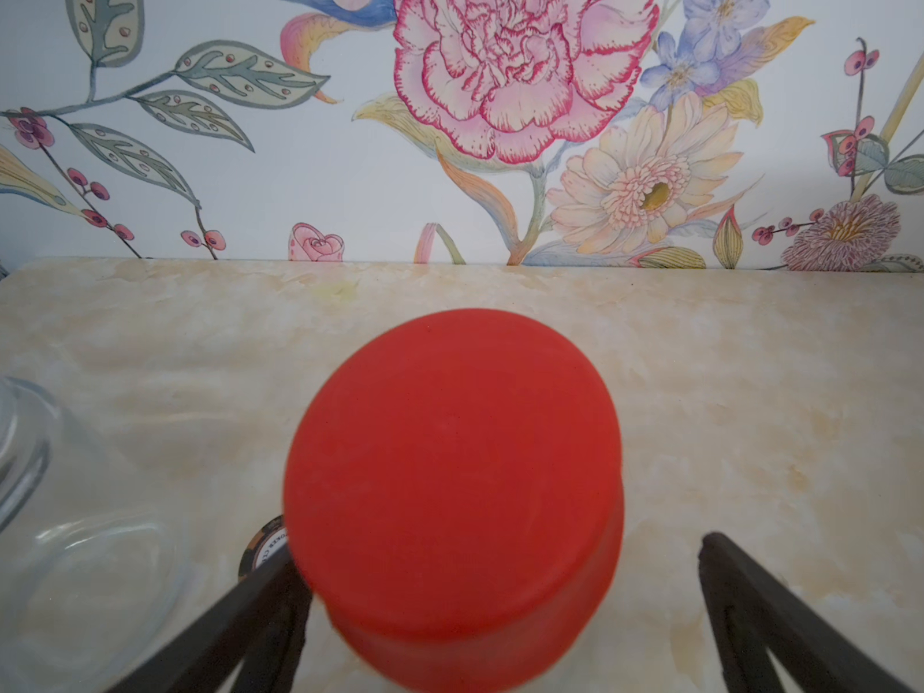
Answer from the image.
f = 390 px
Query: how far is the red cap at pixel (455, 487) off the gripper line vertically in the hand cam
In m, please. No need to be exact. Number only. Positive means up.
Result: 0.04
Query: Is the empty-looking jar at pixel (74, 559) less than 0.1 meters from where the fingers end? True or false?
Result: false
